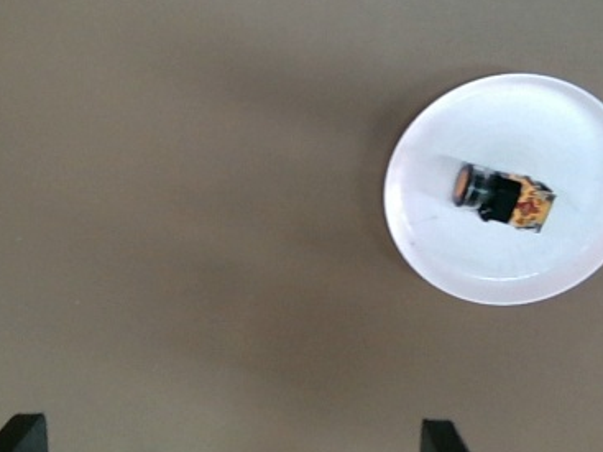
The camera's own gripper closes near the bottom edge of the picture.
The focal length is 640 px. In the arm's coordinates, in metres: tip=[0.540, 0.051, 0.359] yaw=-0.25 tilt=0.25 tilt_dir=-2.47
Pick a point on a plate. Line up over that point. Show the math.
Plate: at (574, 133)
Spot straight below the gripper: (331, 138)
Offset right in the image ≈ 0.183 m
Offset up in the image ≈ 0.008 m
Image right, in the arm's axes = (cos(yaw), sin(yaw)) = (cos(-0.25), sin(-0.25)) = (0.969, -0.247)
Image up, in the arm's axes = (-sin(yaw), cos(yaw)) = (0.247, 0.969)
Move = offset right * image right + offset up * image up = 0.183 * (0.969, -0.247) + 0.008 * (0.247, 0.969) = (0.179, -0.037) m
New position = tip + move = (0.540, 0.051) + (0.179, -0.037) = (0.719, 0.014) m
Distance to move = sqrt(0.179^2 + (-0.037)^2) = 0.183 m
Already lined up (within 0.02 m)? 0.183 >= 0.02, so no
